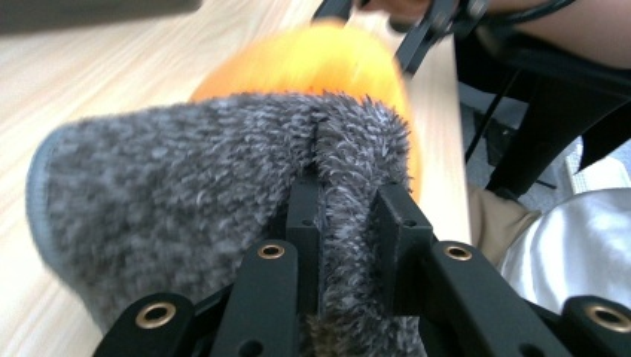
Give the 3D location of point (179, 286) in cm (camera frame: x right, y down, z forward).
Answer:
(-3.7, 2.9, 8.7)

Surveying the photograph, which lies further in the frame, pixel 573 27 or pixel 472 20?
pixel 573 27

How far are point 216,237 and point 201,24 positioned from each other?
0.290m

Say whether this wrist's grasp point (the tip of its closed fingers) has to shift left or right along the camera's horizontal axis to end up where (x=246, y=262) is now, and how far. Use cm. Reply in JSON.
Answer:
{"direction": "left", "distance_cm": 2.4}

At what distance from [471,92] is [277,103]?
5.034 feet

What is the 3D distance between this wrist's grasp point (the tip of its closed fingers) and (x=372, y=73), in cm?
6.4

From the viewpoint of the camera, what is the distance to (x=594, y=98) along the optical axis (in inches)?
15.34

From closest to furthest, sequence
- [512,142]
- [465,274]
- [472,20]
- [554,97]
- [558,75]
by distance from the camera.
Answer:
1. [465,274]
2. [472,20]
3. [558,75]
4. [554,97]
5. [512,142]

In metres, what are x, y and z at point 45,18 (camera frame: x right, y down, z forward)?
(-0.221, -0.131, 0.263)

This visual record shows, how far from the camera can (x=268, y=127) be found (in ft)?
0.302

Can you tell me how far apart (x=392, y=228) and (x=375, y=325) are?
2.5 cm

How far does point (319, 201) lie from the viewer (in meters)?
0.084

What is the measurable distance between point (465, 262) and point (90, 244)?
93mm

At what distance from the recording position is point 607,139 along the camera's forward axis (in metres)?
1.054

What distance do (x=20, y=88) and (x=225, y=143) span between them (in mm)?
227

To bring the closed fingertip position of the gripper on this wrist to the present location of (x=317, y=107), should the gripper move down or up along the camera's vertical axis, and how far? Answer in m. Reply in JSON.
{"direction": "up", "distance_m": 0.028}

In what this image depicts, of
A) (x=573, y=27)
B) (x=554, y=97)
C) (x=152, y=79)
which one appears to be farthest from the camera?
(x=554, y=97)

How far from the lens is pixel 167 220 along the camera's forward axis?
90 millimetres

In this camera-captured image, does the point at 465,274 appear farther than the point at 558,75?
No

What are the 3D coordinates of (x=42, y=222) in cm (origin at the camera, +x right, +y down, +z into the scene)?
(-7.0, 1.1, 8.2)

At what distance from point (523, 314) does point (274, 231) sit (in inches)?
2.41

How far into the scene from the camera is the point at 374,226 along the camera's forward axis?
0.088 m

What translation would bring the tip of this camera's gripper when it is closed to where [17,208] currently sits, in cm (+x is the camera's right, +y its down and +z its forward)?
(-17.1, 0.9, 6.0)

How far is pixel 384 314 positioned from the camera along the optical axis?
0.267 feet

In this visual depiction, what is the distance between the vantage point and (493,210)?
1.236ft

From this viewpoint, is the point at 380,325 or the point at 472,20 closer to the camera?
the point at 380,325

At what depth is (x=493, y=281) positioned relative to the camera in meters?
0.061
